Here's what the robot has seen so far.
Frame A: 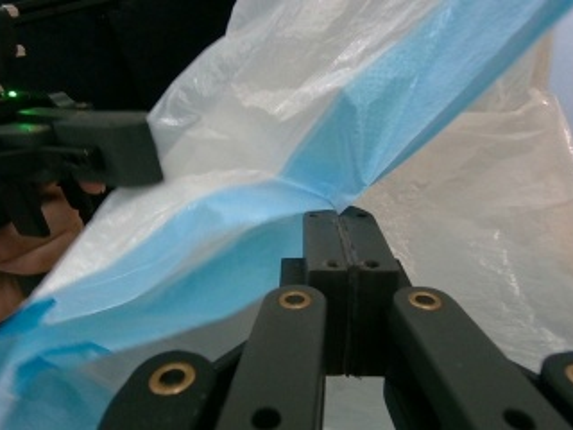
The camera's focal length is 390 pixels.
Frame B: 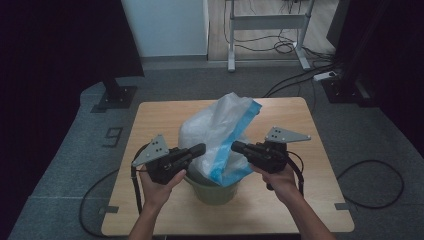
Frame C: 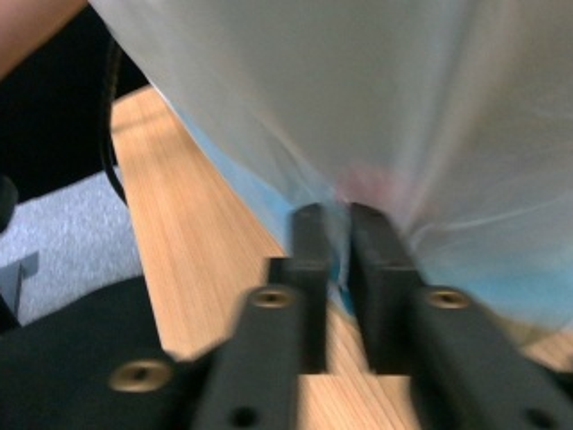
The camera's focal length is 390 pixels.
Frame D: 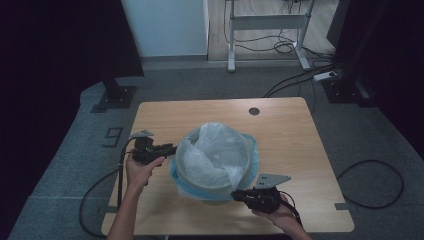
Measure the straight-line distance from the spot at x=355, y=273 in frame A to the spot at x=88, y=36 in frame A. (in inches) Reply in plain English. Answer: Close to 44.8 in.
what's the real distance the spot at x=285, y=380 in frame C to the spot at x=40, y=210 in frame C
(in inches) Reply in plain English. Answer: roughly 70.9 in
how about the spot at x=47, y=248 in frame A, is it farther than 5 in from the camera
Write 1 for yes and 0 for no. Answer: 1
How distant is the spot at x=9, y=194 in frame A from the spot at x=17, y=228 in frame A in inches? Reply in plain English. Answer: ~0.8 in
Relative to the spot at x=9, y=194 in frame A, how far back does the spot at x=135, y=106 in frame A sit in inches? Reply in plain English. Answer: Approximately 37.0 in.
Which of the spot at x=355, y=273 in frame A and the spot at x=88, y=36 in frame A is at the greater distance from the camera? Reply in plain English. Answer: The spot at x=88, y=36 in frame A.
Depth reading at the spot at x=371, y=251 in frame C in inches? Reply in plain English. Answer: I'd estimate 3.3 in.
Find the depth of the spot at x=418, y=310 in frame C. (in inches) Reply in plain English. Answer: The spot at x=418, y=310 in frame C sits about 2.7 in away.
